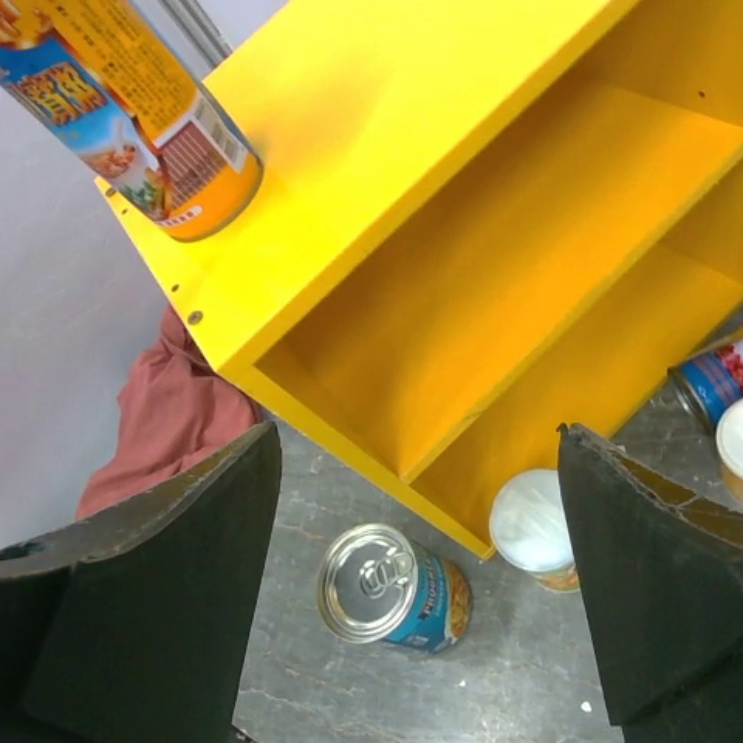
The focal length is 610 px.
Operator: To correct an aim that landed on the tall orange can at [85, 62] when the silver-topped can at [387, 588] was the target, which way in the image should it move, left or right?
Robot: right
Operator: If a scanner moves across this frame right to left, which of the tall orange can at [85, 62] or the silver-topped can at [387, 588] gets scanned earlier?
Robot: the silver-topped can
